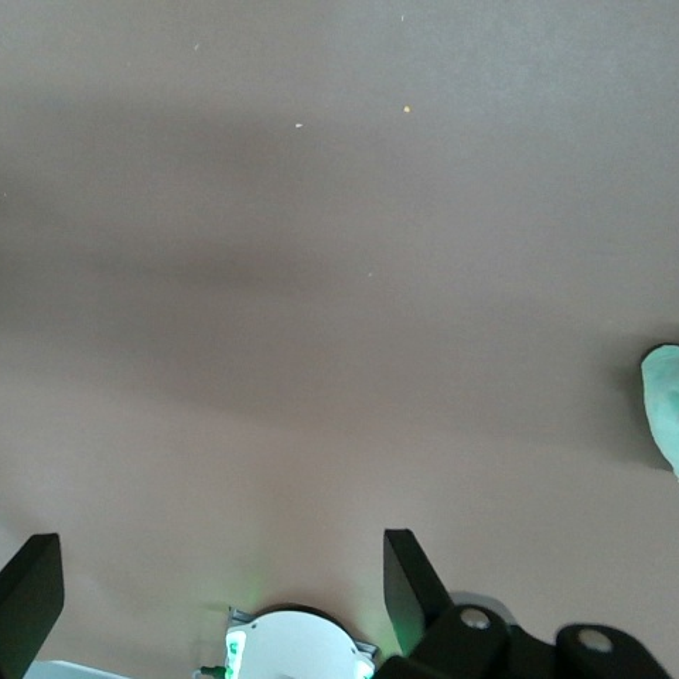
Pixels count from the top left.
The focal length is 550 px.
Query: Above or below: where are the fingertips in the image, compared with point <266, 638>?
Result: above
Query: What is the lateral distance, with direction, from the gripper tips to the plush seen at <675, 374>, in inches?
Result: right 13.5 in
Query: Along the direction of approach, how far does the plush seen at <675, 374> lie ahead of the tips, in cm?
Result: 26.3 cm
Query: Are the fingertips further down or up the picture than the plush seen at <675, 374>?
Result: down
